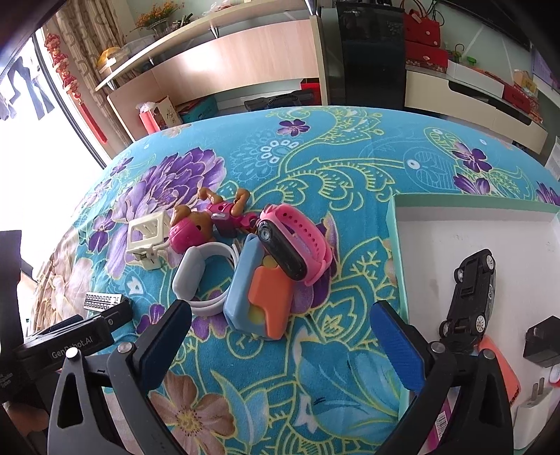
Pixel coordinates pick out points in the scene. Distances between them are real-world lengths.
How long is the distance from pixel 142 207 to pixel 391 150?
31.8 centimetres

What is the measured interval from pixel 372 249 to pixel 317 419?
12.7 cm

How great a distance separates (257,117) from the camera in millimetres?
297

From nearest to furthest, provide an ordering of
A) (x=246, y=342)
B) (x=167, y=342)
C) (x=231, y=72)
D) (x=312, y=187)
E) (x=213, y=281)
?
(x=167, y=342) → (x=246, y=342) → (x=213, y=281) → (x=312, y=187) → (x=231, y=72)

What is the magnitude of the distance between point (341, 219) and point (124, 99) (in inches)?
61.15

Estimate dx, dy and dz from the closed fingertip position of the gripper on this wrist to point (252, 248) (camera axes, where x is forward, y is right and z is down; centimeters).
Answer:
(1.4, -1.9, -3.1)

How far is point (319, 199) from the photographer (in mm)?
191

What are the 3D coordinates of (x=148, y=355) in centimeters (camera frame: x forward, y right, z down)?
(6.3, -5.0, 4.4)

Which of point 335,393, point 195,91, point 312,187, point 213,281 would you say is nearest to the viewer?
point 335,393

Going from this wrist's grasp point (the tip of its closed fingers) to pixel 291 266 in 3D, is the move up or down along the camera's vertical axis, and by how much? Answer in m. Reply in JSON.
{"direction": "up", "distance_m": 0.021}

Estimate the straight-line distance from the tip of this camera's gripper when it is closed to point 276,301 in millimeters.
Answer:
4

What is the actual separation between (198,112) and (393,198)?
5.205ft

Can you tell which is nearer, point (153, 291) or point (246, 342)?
point (246, 342)

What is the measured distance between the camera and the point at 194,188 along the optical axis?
239mm

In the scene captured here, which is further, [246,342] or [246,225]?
[246,225]

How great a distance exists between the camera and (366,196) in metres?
0.182

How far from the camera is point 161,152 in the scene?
32.1cm

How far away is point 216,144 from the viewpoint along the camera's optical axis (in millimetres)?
280

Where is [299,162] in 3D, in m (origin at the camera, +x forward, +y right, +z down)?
(0.219, 0.022, -0.084)

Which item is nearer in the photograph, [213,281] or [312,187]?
[213,281]

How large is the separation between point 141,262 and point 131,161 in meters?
0.298

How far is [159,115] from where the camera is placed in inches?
39.68

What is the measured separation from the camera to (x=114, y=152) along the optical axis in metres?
1.078

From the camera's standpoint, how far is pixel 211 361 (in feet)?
0.422

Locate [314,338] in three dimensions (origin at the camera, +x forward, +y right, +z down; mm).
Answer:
(129, 23, 64)

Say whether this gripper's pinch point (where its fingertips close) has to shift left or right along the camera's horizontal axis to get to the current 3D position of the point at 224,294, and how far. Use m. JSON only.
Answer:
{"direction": "left", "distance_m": 0.039}

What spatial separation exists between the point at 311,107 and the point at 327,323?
302 millimetres
